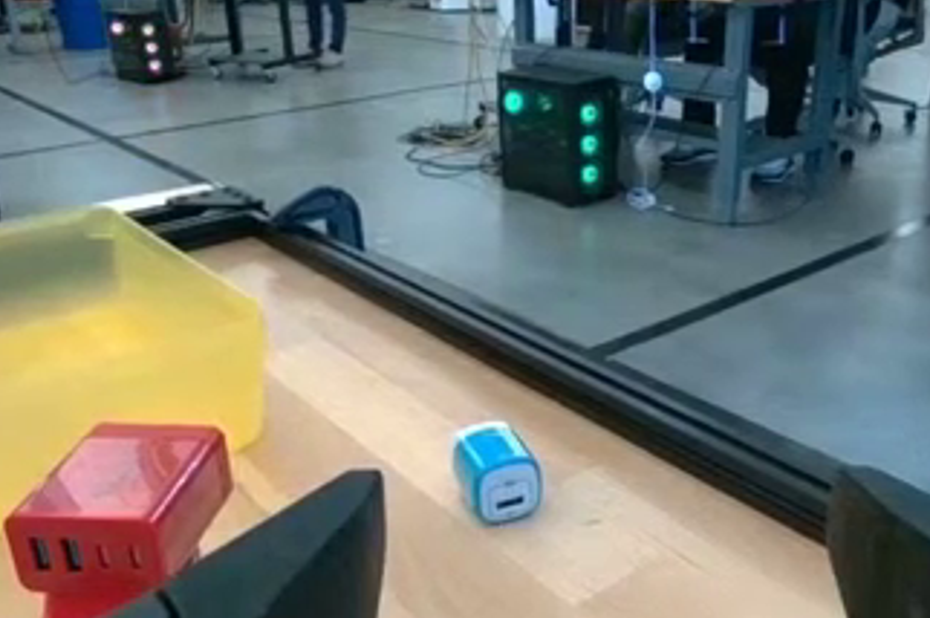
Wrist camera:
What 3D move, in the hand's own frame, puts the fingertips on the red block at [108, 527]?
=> left 0.130m / down 0.083m / forward 0.133m
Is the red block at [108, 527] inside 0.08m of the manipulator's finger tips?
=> no
